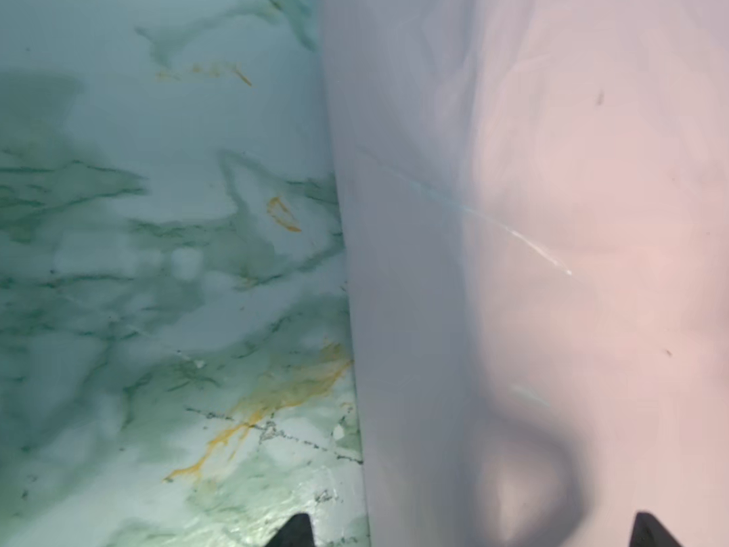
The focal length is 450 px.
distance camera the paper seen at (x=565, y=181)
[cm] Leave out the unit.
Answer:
8.8
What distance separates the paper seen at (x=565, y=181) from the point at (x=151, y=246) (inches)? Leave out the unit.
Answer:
4.3
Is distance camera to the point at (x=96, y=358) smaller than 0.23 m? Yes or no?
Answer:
Yes
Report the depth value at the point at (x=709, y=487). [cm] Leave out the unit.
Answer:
10.8
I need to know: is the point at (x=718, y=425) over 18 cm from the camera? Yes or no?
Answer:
No
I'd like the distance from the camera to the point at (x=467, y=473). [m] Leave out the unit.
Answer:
0.093
